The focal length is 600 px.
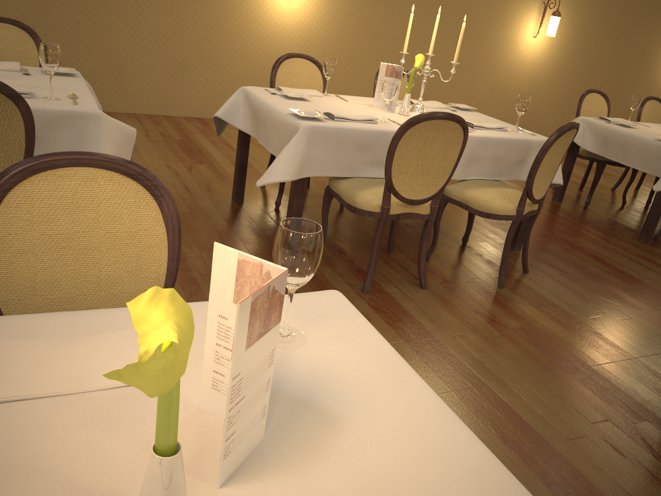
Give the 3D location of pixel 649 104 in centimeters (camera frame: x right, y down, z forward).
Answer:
(314, -141, 589)

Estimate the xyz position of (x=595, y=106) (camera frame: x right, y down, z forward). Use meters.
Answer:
(2.45, -1.31, 5.54)

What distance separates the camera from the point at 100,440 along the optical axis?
809 mm

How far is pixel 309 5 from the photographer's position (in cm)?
616

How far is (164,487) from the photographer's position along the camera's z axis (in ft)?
2.09

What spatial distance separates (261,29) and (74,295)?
206 inches

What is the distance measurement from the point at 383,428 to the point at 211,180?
11.8ft

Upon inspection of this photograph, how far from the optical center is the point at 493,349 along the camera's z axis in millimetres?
2737

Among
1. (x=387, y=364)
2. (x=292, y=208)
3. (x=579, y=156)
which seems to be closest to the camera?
(x=387, y=364)

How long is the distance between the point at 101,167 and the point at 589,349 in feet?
8.02

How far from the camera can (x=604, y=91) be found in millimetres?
8488

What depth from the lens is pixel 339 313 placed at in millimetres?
1242

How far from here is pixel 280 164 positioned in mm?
2882

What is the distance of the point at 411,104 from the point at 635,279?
1866 mm

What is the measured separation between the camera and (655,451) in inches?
87.9

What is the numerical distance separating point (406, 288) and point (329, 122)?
3.17 ft

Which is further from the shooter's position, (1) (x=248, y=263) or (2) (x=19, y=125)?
(2) (x=19, y=125)

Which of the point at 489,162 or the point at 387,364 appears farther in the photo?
the point at 489,162

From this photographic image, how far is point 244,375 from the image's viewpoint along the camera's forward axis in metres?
0.73

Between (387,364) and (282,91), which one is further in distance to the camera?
(282,91)

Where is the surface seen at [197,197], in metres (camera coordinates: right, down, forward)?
(-0.88, -0.33, 3.95)

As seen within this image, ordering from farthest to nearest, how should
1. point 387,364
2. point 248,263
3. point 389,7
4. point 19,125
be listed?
point 389,7 → point 19,125 → point 387,364 → point 248,263

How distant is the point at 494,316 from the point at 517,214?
0.60 metres
